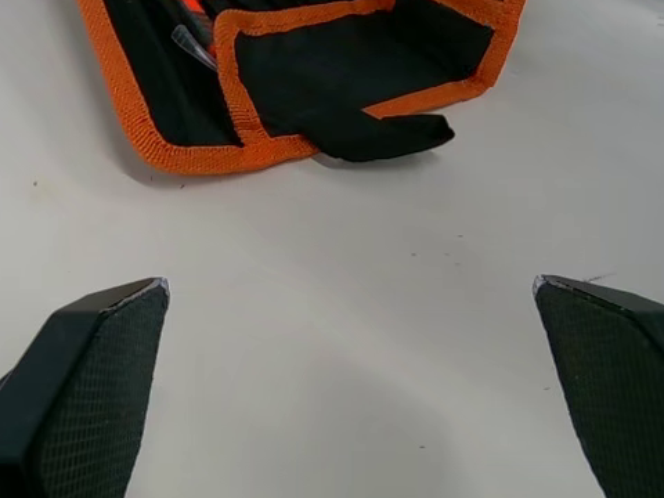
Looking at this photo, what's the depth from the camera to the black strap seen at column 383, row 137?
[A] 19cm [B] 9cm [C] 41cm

[A] 19cm

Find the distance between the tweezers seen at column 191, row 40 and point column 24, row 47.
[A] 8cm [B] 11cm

[A] 8cm

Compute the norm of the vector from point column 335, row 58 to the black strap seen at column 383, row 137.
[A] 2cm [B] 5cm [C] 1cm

[B] 5cm

